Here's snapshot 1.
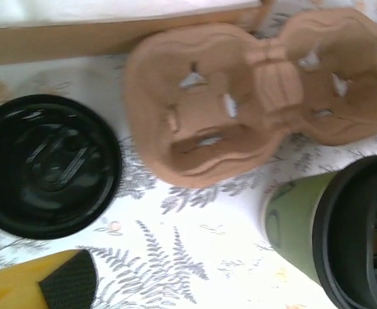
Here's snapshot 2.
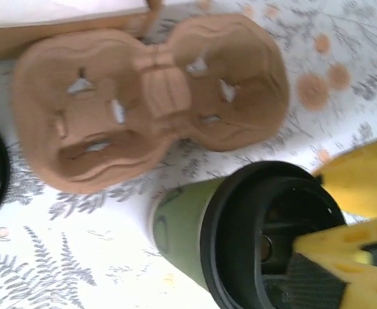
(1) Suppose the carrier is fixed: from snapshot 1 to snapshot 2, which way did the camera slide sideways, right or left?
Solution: right
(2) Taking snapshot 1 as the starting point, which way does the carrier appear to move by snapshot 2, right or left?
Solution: left
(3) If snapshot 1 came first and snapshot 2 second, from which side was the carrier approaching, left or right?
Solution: right
